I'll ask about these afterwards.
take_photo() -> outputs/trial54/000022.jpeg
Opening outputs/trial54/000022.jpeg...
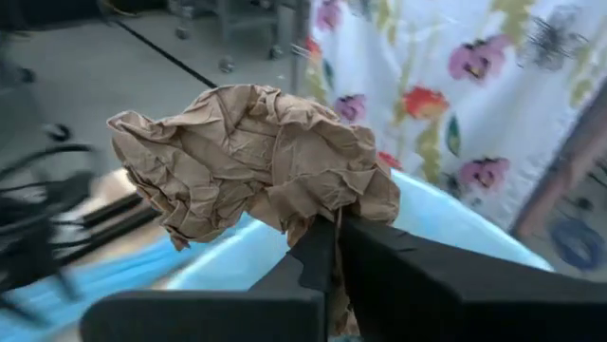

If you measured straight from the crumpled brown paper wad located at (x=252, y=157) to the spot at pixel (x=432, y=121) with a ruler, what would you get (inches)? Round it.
~44in
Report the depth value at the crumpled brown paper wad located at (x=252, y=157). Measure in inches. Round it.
~4in
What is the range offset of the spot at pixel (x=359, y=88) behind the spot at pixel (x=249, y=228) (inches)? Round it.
~43in
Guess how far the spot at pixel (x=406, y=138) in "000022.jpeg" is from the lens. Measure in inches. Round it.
~49in
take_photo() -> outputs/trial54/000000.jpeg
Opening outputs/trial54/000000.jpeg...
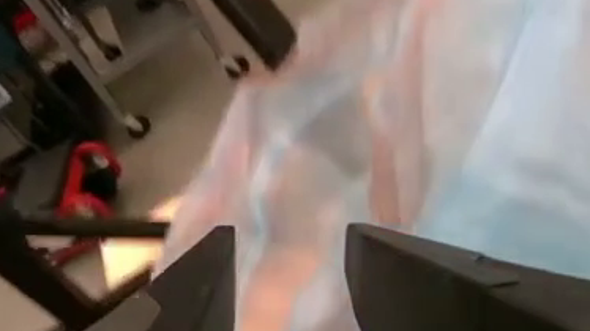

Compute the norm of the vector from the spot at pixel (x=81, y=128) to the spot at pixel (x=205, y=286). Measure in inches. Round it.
~101in
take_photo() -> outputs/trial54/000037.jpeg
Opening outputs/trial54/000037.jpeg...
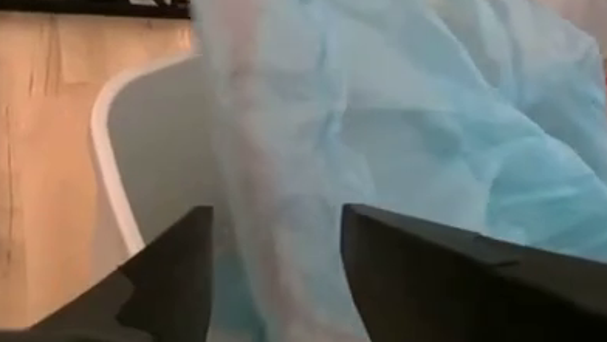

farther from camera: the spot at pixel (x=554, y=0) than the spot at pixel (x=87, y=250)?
yes
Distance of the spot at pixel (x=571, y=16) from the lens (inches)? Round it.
~51in
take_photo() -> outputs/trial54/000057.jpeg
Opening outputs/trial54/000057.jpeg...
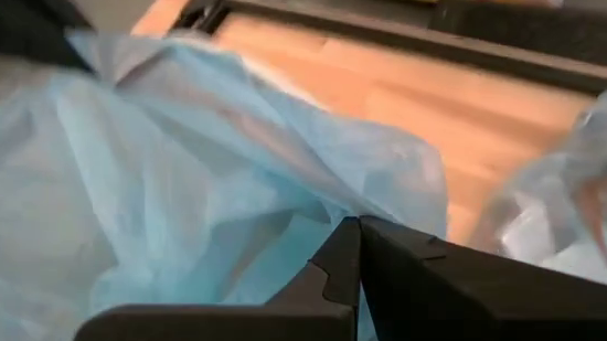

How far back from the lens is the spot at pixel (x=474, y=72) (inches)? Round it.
~18in
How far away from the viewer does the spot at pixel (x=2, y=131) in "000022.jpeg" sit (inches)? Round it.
~80in
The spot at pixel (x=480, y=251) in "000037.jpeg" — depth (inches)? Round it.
~3in
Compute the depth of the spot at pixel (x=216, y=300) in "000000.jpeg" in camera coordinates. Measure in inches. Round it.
~3in
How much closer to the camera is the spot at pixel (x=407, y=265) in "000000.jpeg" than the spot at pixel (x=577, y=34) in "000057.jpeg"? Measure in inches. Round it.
24in
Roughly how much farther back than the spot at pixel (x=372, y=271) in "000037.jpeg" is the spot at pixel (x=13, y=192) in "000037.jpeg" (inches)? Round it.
~12in
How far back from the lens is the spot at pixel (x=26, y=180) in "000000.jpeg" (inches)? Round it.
~81in
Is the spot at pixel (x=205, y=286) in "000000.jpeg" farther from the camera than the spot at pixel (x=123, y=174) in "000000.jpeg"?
no
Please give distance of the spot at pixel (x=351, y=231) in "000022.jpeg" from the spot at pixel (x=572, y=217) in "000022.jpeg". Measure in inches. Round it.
~90in
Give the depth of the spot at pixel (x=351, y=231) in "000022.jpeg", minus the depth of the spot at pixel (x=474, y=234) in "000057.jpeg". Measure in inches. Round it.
-11in
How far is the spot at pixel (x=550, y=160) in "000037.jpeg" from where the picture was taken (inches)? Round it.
~9in
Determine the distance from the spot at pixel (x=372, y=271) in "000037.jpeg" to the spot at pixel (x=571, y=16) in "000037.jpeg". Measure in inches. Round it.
~56in
